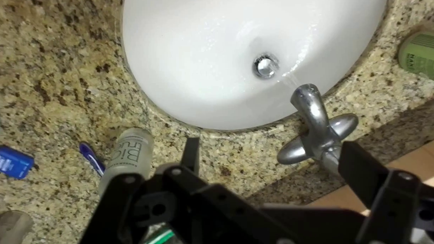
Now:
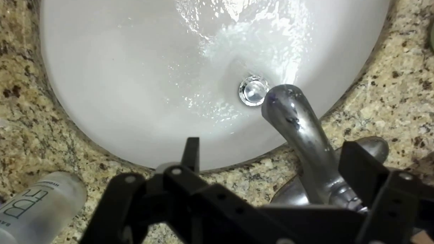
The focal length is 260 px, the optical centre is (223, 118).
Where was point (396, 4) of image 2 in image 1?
[383, 27]
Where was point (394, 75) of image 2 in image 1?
[371, 75]
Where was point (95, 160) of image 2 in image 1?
[162, 121]
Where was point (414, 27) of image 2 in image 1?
[390, 44]
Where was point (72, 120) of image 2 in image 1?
[143, 90]
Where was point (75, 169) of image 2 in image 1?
[147, 126]
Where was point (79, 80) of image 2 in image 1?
[147, 58]
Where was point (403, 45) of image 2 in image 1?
[381, 55]
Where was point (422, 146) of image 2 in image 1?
[378, 120]
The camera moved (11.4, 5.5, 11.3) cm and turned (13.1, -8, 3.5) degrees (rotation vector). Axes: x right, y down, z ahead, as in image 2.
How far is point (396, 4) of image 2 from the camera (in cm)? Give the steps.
In image 1: (383, 27)
Lens distortion: small
With the camera's turn undone = (383, 27) rotated by (-13.1, 8, -3.5) degrees = (422, 73)
Parallax in y = 73 - 4 = 69 px
Pixels from centre = 73 - 118 = -45 px
Depth = (focal length * move down - pixels from centre * move ahead) / parallax = (260 * 5.5 - (-45) * 11.3) / 69 = (1430 - (-508.5)) / 69 = 1938.5 / 69 = 28.1 cm
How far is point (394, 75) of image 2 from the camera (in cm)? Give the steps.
In image 1: (371, 75)
Lens distortion: small
With the camera's turn undone = (371, 75) rotated by (-13.1, 8, -3.5) degrees = (419, 123)
Parallax in y = 123 - 75 = 48 px
Pixels from centre = 123 - 118 = 5 px
Depth = (focal length * move down - pixels from centre * move ahead) / parallax = (260 * 5.5 - 5 * 11.3) / 48 = (1430 - 56.5) / 48 = 1373.5 / 48 = 28.6 cm
